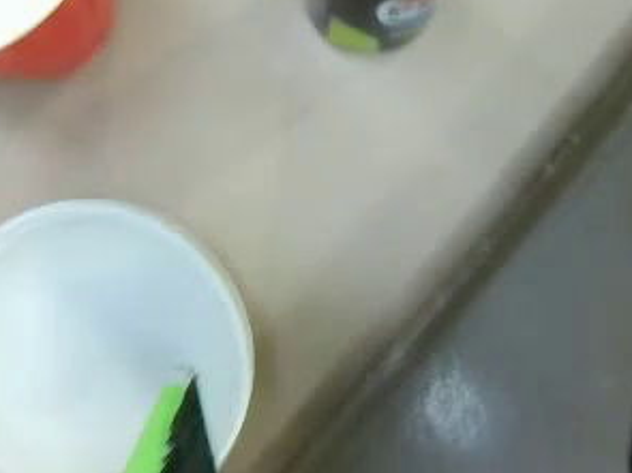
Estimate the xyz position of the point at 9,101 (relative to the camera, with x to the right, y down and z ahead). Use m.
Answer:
(-0.129, -0.054, 0.304)

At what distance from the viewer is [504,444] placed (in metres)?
0.313

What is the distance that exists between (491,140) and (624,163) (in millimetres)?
61

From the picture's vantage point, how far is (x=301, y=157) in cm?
31.0

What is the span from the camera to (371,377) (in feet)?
1.021

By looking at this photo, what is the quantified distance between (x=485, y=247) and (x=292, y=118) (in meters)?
0.095

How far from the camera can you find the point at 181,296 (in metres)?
0.306

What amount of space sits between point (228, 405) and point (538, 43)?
197mm

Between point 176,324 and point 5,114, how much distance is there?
11.2cm

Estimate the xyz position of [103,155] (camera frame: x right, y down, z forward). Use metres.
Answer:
(-0.087, -0.032, 0.306)

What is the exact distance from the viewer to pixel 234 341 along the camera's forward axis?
294 millimetres

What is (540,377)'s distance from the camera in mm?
313

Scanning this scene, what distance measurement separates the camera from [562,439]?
1.030 ft

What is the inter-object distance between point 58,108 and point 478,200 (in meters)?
0.178

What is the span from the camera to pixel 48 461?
305mm

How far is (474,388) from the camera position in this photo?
31.2 cm

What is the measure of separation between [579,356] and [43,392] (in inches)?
8.84

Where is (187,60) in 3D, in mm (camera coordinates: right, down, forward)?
(-53, -71, 308)
